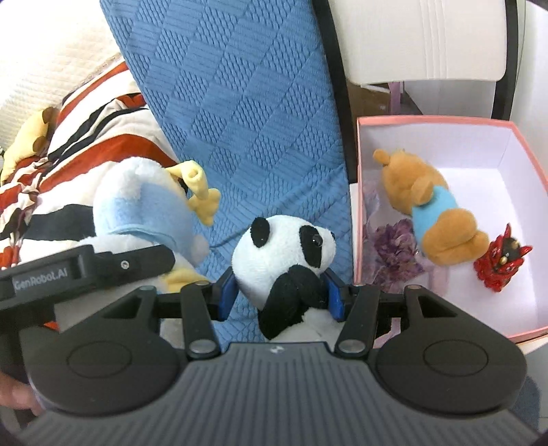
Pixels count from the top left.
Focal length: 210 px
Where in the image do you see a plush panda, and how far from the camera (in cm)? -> (284, 254), 11.6 centimeters
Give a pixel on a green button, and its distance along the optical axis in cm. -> I can't answer that: there isn't a green button in the photo.
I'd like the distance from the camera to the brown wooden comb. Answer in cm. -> I don't see the brown wooden comb anywhere in the frame.
